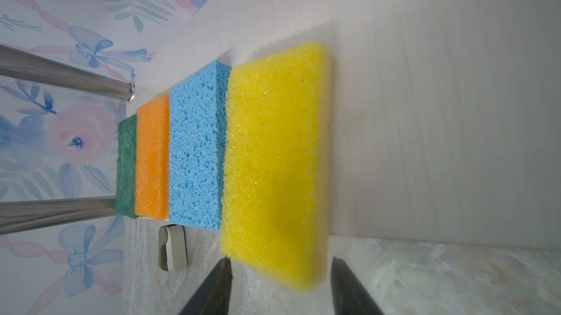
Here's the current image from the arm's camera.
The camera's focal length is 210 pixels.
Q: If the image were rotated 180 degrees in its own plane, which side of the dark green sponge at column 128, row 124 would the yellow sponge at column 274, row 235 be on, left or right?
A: left
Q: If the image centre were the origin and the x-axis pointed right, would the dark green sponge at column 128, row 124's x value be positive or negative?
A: negative
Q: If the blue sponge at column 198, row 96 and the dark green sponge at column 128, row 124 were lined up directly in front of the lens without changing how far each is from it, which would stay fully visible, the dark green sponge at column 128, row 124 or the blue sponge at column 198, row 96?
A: the blue sponge
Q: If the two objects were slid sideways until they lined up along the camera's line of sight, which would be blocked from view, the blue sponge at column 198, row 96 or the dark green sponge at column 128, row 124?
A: the dark green sponge
